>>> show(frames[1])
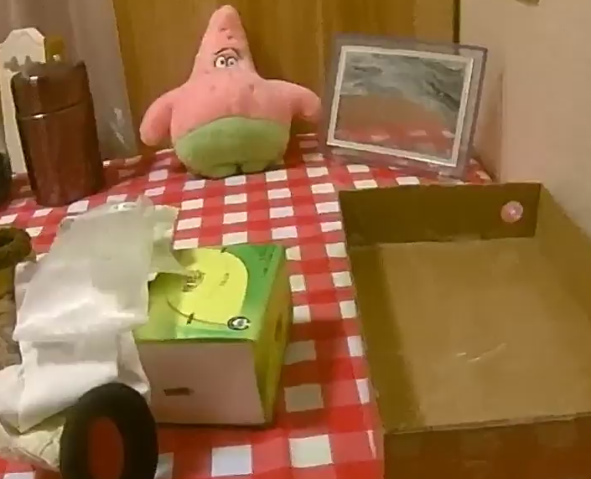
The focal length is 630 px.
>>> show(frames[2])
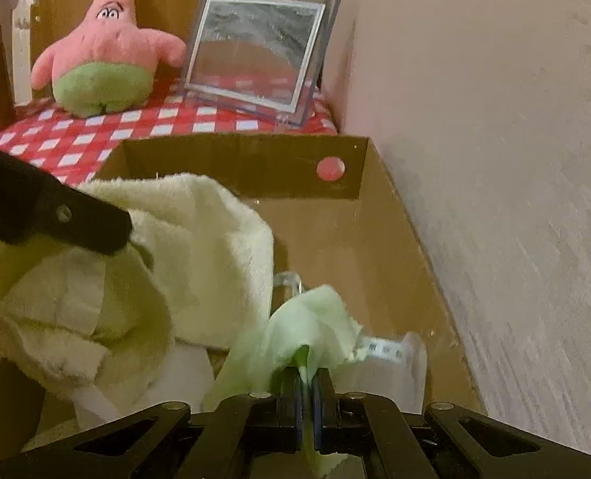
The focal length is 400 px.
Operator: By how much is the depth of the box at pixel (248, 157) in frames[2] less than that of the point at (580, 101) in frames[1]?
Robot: 200 millimeters
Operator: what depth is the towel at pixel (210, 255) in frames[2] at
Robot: 247 millimeters
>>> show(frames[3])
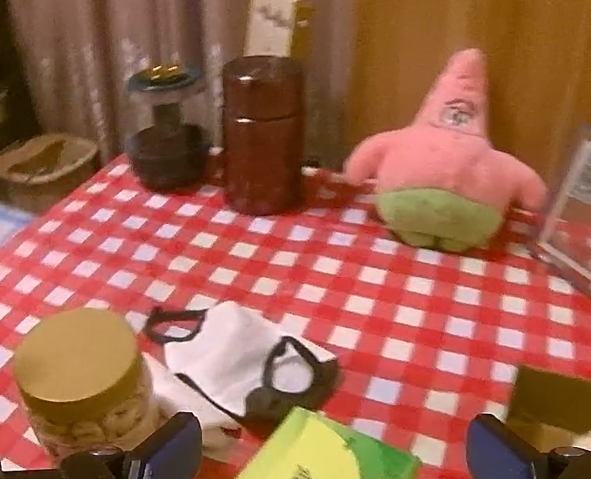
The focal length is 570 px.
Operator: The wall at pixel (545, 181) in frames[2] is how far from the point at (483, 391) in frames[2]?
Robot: 101 millimeters
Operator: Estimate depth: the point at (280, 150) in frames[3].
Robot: 713 millimeters
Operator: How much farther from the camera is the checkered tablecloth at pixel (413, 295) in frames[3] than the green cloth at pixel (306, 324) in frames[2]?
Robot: 458 millimeters
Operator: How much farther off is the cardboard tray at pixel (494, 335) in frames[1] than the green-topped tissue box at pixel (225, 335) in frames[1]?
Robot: 104 millimeters
